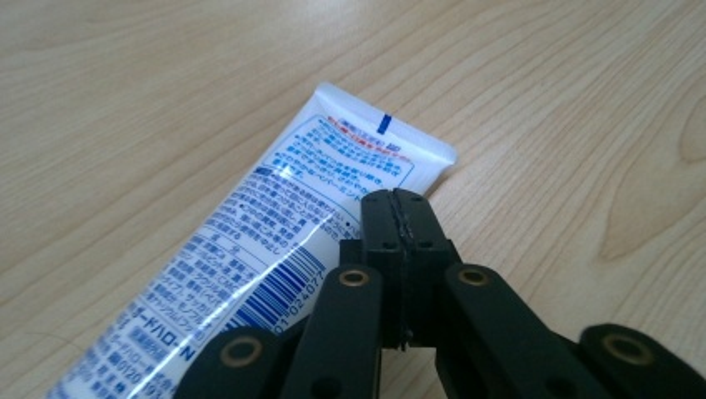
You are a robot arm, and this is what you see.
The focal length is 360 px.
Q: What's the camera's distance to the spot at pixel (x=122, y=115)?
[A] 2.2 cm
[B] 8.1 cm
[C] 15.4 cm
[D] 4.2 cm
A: [C] 15.4 cm
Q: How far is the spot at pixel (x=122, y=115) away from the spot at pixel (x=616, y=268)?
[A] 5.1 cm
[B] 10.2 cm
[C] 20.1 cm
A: [C] 20.1 cm
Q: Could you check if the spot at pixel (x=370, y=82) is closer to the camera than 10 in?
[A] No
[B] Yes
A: [B] Yes
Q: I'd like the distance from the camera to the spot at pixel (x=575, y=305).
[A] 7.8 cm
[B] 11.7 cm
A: [B] 11.7 cm
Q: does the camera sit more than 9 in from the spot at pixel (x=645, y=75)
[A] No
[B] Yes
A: [A] No
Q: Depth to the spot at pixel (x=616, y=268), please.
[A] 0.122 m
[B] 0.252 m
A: [A] 0.122 m
